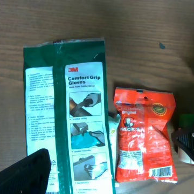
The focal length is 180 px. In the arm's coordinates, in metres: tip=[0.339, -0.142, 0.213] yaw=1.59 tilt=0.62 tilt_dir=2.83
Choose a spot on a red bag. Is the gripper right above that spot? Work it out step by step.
Red bag: at (144, 134)
Where the gripper would land: (96, 133)
Error right in the image ≈ 0.080 m
Error up in the image ≈ -0.004 m
Image right, in the arm's axes = (cos(yaw), sin(yaw)) = (cos(1.59), sin(1.59)) = (-0.019, 1.000)
Image up, in the arm's axes = (-sin(yaw), cos(yaw)) = (-1.000, -0.019)
Move = error right * image right + error up * image up = 0.080 * (-0.019, 1.000) + (-0.004) * (-1.000, -0.019) = (0.002, 0.080) m
New position = tip + move = (0.339, -0.142) + (0.002, 0.080) = (0.341, -0.062) m
Length of the move = sqrt(0.002^2 + 0.080^2) = 0.080 m
Lined up (within 0.02 m)? 0.080 >= 0.02, so no
